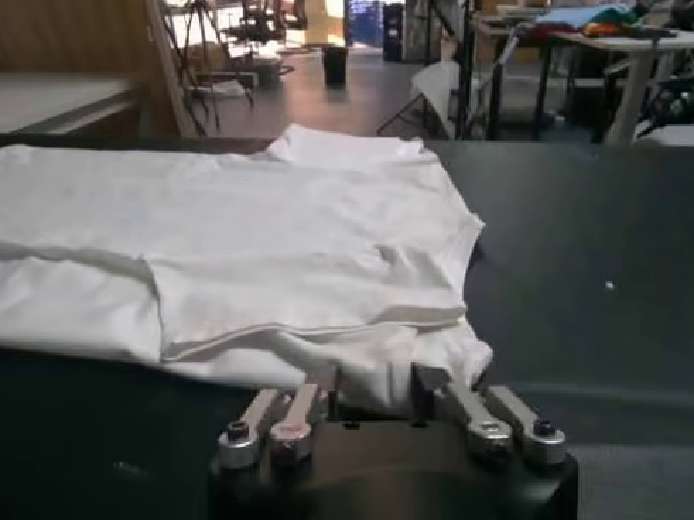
### Work out how far the point at [412, 216] is from the camera's viewpoint. Measure in centimeters.
41

### From the point at [412, 216], how far is the point at [280, 375] in centimeters?
20

### Let me know whether the point at [257, 96] is farther from the camera than 1000cm. (yes/no)
No.

### Which is the more distant of the point at [619, 493] and the point at [280, 375]?
point at [280, 375]

### Tell me if the point at [253, 170] is farther away than the point at [640, 255]. (yes/no)
Yes.

### Next, the distance between the point at [173, 413] and the point at [253, 170]. Measure in centimeters.
33

